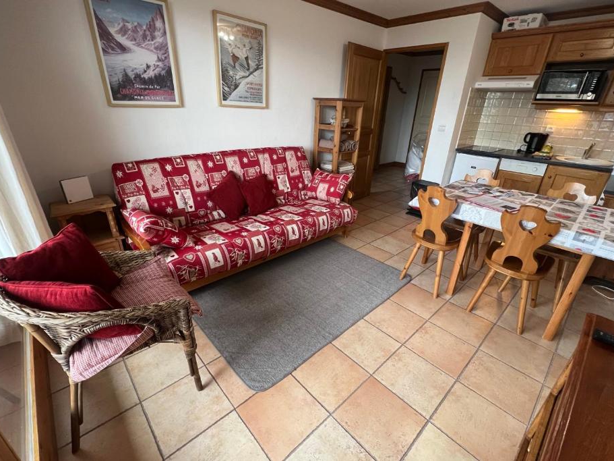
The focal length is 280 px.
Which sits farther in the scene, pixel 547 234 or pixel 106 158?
pixel 106 158

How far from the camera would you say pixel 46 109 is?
1.88m

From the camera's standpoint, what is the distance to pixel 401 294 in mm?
2233

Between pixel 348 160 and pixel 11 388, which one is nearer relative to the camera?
pixel 11 388

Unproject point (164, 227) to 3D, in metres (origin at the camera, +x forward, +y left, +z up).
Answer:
(1.86, 0.94, 0.02)

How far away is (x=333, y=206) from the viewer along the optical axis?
286 centimetres

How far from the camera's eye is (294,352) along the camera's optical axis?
168cm

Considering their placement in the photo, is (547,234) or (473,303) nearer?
(547,234)

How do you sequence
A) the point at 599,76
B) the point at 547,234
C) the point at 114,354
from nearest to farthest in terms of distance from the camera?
the point at 114,354 < the point at 547,234 < the point at 599,76

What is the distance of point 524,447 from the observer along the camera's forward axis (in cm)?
90

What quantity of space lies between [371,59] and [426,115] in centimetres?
267

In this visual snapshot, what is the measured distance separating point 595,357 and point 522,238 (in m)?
1.07

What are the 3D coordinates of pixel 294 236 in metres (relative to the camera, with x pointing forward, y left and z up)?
(2.43, 0.10, -0.05)

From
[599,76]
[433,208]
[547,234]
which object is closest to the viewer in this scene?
[547,234]

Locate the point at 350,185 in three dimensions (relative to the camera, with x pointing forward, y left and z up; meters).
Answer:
(4.00, -0.62, 0.63)

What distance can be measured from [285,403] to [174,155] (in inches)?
85.9

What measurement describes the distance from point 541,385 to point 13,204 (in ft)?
9.13

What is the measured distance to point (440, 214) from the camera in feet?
6.48

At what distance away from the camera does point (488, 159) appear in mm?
3547

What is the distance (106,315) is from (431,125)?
4.08 meters

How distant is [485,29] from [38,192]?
15.2ft

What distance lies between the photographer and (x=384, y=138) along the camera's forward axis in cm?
615

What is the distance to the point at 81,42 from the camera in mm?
1896
